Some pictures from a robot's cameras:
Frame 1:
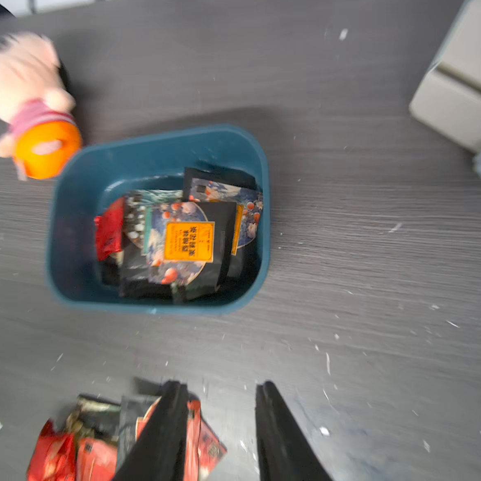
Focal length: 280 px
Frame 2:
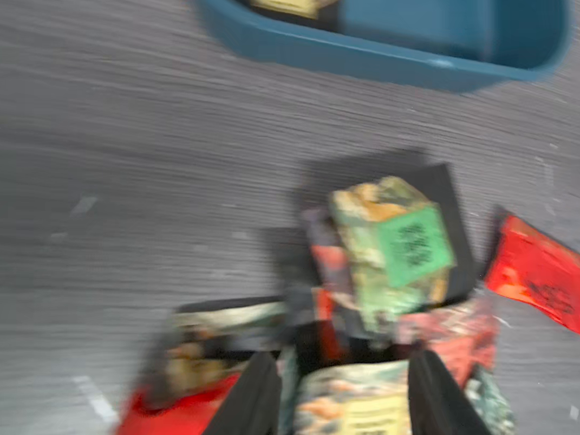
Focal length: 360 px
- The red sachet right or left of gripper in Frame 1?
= left
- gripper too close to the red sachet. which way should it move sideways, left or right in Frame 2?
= left
